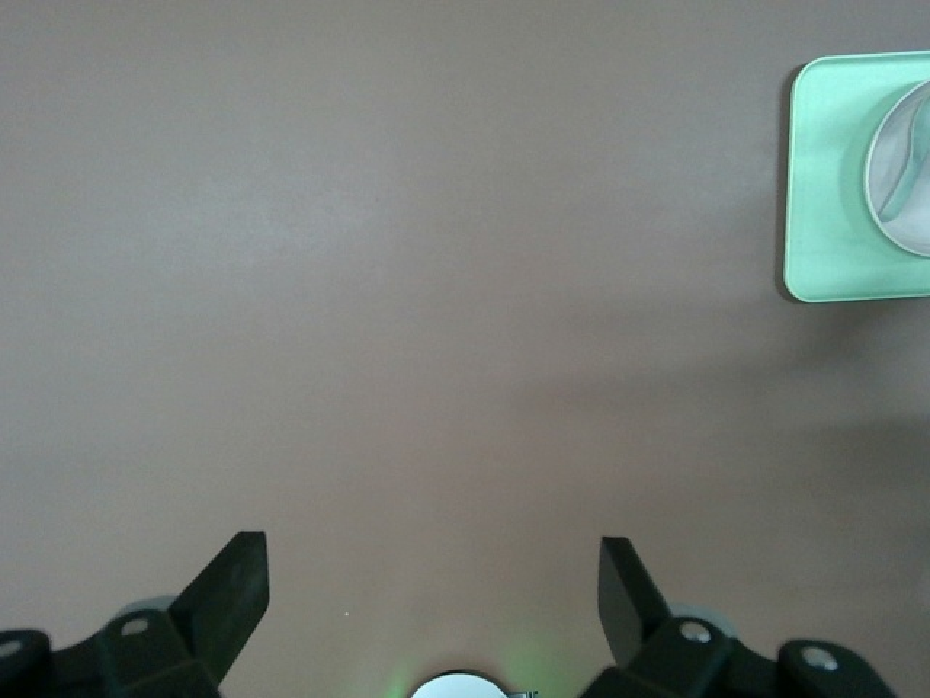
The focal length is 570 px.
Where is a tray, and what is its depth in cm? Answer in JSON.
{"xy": [840, 258], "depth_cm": 64.7}
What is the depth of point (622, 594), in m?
0.125
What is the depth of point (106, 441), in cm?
66.9
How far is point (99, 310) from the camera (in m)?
0.643
